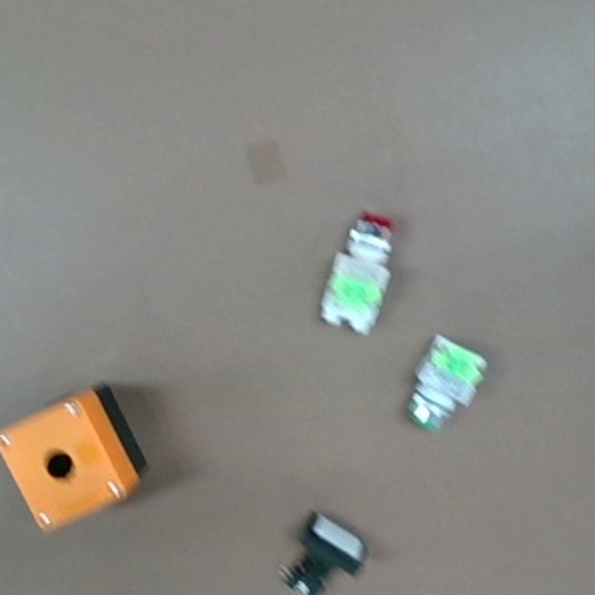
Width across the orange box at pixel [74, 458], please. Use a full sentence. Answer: From the image, the width of the orange box at pixel [74, 458] is estimated at 0.090 m.
